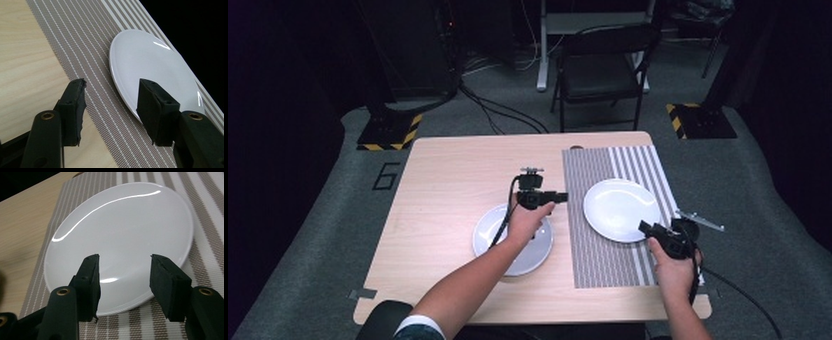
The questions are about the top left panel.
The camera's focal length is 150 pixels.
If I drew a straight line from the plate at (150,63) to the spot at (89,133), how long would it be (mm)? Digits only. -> 185
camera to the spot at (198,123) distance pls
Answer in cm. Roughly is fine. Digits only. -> 7
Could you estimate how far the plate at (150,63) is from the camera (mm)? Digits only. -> 293
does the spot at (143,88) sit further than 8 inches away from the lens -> no
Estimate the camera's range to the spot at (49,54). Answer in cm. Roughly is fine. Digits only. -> 18
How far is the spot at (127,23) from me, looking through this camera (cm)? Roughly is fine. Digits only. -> 32
